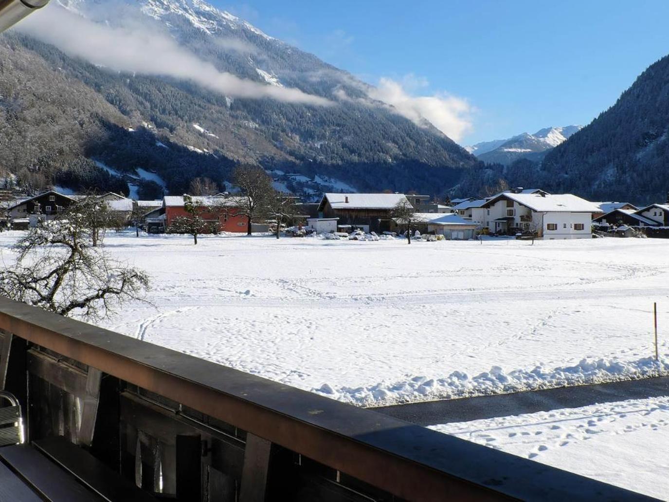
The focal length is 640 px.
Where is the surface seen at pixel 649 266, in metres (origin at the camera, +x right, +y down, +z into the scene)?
(16.29, 0.78, 34.38)

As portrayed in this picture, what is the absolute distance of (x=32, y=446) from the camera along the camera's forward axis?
2121 mm

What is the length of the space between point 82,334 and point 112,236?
185 feet

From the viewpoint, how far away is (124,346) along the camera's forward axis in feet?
6.60

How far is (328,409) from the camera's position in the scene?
1384mm

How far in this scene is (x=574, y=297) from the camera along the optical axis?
72.5 feet

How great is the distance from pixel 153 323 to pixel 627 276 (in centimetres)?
2187

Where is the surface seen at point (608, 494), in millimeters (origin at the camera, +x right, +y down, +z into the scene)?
(404, 360, 977)

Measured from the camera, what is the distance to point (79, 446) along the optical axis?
2.16m

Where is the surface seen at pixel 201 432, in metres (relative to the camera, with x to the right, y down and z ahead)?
(-0.37, 0.50, 1.74)

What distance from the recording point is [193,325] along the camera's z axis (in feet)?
51.0

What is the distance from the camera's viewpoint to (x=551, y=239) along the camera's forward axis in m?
66.5

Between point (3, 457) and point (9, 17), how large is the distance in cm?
150

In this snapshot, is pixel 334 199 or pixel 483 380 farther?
pixel 334 199

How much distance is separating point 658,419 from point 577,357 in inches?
164

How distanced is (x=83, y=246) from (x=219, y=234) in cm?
4794

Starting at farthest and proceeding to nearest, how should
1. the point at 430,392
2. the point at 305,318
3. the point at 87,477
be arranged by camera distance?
the point at 305,318 → the point at 430,392 → the point at 87,477

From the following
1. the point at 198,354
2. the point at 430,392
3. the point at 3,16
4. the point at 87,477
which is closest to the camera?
the point at 87,477

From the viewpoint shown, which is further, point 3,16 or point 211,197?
point 211,197

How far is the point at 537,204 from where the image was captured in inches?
2732

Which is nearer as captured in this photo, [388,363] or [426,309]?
[388,363]

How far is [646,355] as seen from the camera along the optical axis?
13.1 meters

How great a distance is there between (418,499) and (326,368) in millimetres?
10744
